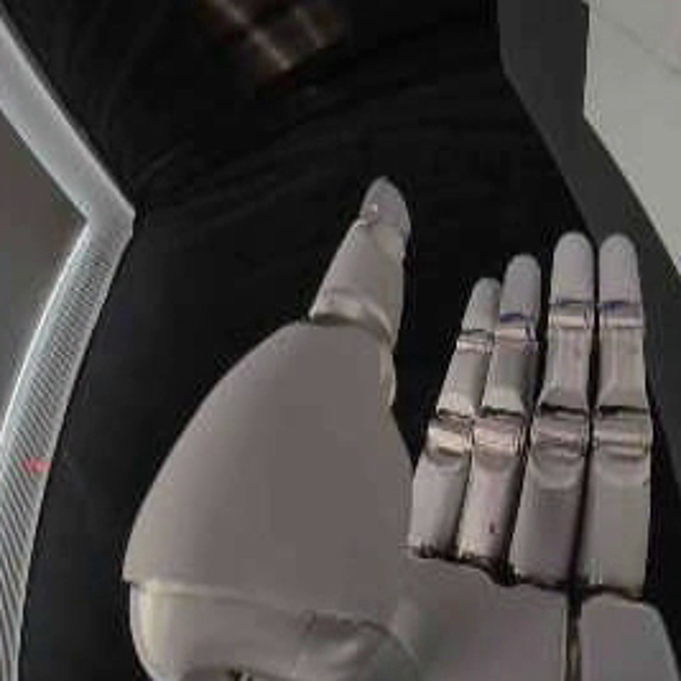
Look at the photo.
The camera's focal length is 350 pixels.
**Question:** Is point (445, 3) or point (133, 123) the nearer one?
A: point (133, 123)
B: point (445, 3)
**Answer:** B: point (445, 3)

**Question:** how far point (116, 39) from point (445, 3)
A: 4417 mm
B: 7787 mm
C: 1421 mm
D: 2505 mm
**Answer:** C: 1421 mm

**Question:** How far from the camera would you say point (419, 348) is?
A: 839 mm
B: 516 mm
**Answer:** A: 839 mm

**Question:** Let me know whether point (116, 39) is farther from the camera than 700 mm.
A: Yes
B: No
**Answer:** A: Yes

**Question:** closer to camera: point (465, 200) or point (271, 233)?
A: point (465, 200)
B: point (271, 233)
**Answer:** A: point (465, 200)

